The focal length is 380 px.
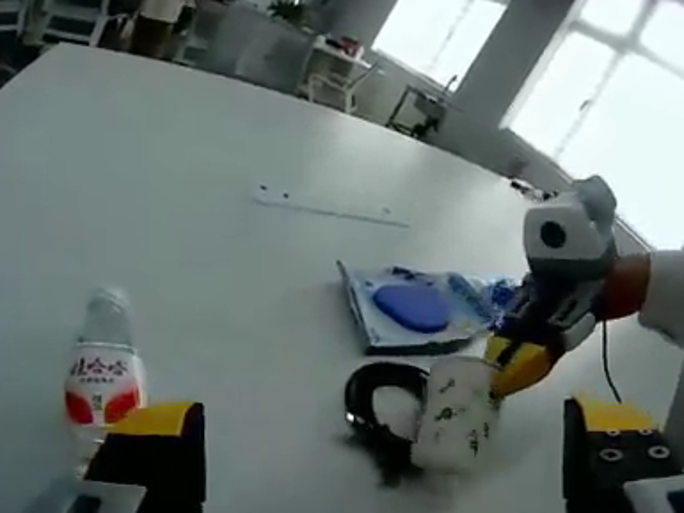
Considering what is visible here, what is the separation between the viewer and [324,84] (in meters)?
2.781

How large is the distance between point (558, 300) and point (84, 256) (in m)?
0.408

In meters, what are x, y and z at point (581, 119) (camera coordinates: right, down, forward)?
(1.712, -0.989, 2.168)

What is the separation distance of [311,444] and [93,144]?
17.55 inches

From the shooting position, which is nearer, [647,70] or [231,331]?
[231,331]

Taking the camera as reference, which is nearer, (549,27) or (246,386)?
(246,386)

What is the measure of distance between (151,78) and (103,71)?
0.375ft

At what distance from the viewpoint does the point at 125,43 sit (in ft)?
5.889

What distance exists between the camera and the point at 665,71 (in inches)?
62.02

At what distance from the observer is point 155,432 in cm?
8.7

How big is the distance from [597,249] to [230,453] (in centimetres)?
31.0

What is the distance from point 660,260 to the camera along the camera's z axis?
0.263 meters

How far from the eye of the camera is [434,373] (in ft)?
0.862

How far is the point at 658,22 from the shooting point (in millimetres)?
1537

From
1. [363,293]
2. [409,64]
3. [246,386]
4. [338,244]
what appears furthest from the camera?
[409,64]

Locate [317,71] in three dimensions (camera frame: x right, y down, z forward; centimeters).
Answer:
(-26.9, -172.7, 322.1)

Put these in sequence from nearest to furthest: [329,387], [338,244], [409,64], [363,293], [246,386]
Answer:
1. [246,386]
2. [329,387]
3. [363,293]
4. [338,244]
5. [409,64]

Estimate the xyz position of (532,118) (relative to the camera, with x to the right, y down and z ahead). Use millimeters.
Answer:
(1474, -1091, 2522)

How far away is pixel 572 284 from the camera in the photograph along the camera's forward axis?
270 mm

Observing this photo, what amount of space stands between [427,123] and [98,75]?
2885 millimetres

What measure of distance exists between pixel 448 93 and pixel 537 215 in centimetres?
337.4

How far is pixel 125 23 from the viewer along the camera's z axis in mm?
1699

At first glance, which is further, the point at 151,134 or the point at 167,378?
the point at 151,134
